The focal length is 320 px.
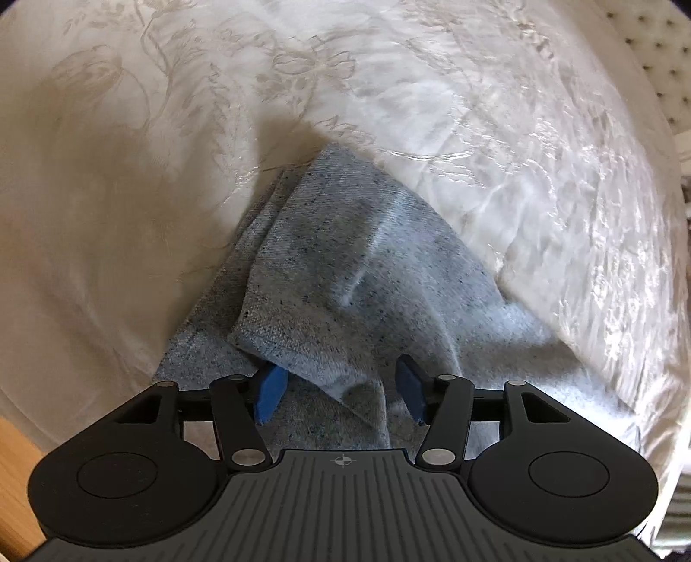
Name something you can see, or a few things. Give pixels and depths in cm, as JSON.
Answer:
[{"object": "pants", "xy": [346, 277], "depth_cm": 15.1}, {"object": "white embroidered bedspread", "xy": [475, 143], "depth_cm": 21.6}]

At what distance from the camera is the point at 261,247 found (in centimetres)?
14.3

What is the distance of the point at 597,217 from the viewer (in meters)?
0.327

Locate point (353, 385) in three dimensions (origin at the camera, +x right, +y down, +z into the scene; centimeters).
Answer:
(0.3, 4.2, 14.1)

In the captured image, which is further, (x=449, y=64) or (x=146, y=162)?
(x=449, y=64)

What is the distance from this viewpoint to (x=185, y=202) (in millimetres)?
137

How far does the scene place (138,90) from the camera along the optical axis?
0.122m

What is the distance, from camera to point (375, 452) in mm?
63

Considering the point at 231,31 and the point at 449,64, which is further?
the point at 449,64

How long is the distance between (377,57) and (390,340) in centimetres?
18.7

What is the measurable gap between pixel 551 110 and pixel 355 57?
0.883 ft

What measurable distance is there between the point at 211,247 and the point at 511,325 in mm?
195

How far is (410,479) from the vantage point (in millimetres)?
54

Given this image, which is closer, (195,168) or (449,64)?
(195,168)

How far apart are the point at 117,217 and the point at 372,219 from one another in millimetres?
128

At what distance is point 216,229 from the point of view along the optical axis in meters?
0.144

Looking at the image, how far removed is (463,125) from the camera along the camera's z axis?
0.212m

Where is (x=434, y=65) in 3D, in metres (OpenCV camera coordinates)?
(0.068, -0.176, 0.203)
